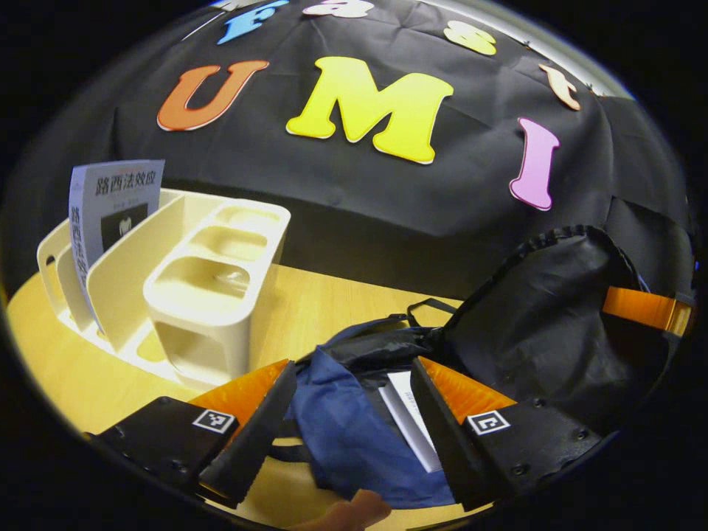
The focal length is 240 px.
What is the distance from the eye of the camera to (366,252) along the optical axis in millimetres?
535

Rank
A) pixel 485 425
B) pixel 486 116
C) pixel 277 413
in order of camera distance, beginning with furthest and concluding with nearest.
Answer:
pixel 486 116 → pixel 277 413 → pixel 485 425

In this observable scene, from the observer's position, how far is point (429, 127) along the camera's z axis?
1.411ft

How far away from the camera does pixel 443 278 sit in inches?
22.25

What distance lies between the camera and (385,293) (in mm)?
549

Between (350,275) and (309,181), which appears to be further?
(350,275)

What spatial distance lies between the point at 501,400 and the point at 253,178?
55.6 centimetres

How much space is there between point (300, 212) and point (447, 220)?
1.091ft

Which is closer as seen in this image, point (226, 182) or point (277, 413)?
point (277, 413)

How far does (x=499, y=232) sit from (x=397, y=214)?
0.264 metres

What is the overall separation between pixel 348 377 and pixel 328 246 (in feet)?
1.158

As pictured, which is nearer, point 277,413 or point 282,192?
point 277,413

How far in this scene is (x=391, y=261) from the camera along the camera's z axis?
54.8 cm

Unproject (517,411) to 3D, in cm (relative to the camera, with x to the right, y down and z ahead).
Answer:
(6.2, 6.4, 5.5)

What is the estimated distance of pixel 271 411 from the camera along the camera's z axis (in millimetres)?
84

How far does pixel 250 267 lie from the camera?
7.72 inches

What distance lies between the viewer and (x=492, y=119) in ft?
1.325

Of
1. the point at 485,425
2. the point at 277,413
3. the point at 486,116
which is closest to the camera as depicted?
the point at 485,425

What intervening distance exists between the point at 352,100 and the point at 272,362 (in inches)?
23.33

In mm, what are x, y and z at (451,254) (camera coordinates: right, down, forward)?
(238, -30, 534)

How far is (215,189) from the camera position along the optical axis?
0.442m

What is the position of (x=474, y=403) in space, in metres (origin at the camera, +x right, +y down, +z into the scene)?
(0.053, 0.070, 0.076)

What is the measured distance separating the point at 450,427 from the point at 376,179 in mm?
503
